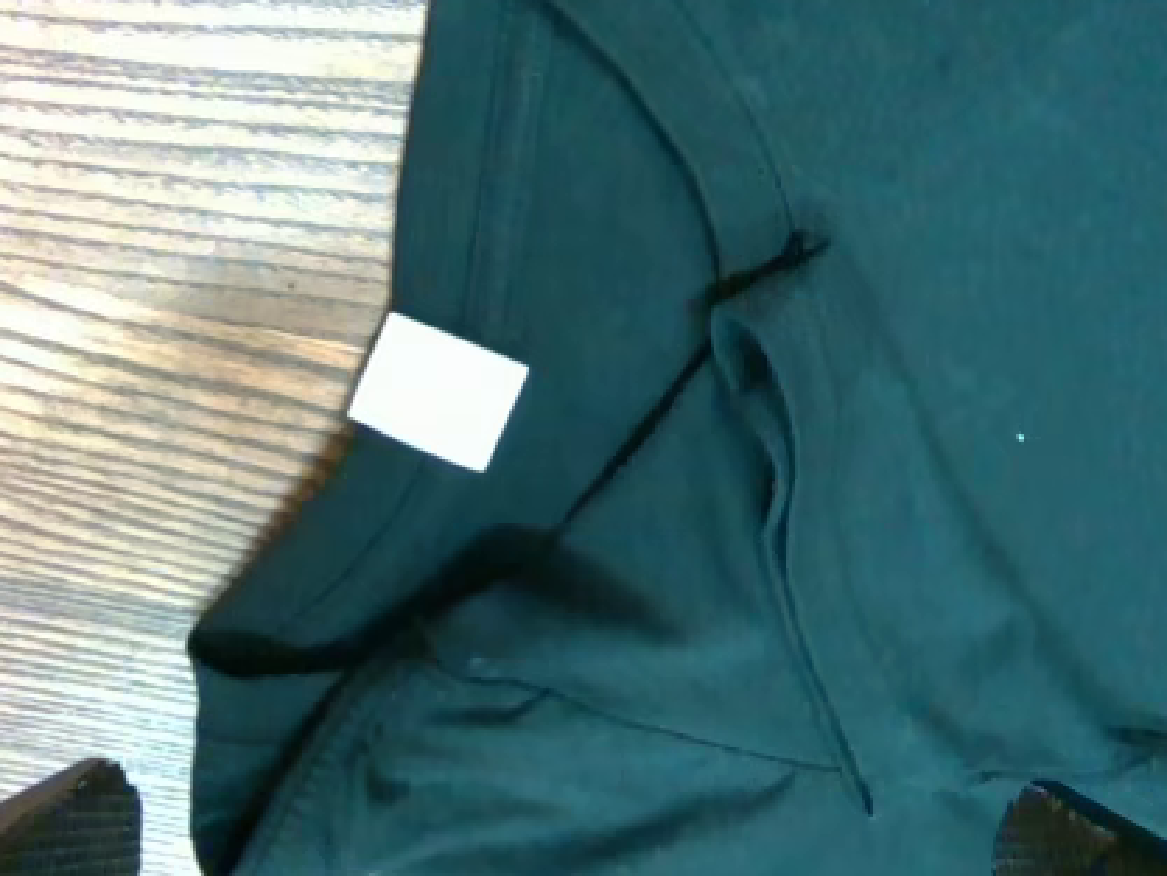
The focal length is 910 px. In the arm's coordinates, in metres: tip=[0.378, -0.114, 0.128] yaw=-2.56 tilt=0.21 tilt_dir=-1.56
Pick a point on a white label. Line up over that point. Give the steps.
White label: at (437, 390)
Spot straight below the gripper: (509, 475)
Offset right in the image ≈ -0.017 m
Offset up in the image ≈ 0.022 m
Image right, in the arm's axes = (cos(yaw), sin(yaw)) = (cos(-2.56), sin(-2.56)) = (-0.836, -0.549)
Image up, in the arm's axes = (-sin(yaw), cos(yaw)) = (0.549, -0.836)
Move = offset right * image right + offset up * image up = -0.017 * (-0.836, -0.549) + 0.022 * (0.549, -0.836) = (0.026, -0.009) m
New position = tip + move = (0.378, -0.114) + (0.026, -0.009) = (0.404, -0.123) m
Distance to move = sqrt(0.026^2 + (-0.009)^2) = 0.028 m
Lined up before moving (within 0.02 m)? 0.028 >= 0.02, so no
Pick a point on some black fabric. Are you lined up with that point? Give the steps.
Black fabric: at (958, 513)
Spot straight below the gripper: (509, 475)
Offset right in the image ≈ 0.117 m
Offset up in the image ≈ -0.013 m
Image right, in the arm's axes = (cos(yaw), sin(yaw)) = (cos(-2.56), sin(-2.56)) = (-0.836, -0.549)
Image up, in the arm's axes = (-sin(yaw), cos(yaw)) = (0.549, -0.836)
Move = offset right * image right + offset up * image up = 0.117 * (-0.836, -0.549) + (-0.013) * (0.549, -0.836) = (-0.105, -0.053) m
New position = tip + move = (0.378, -0.114) + (-0.105, -0.053) = (0.273, -0.167) m
Distance to move = sqrt((-0.105)^2 + (-0.053)^2) = 0.118 m
Lined up (within 0.02 m)? 0.118 >= 0.02, so no
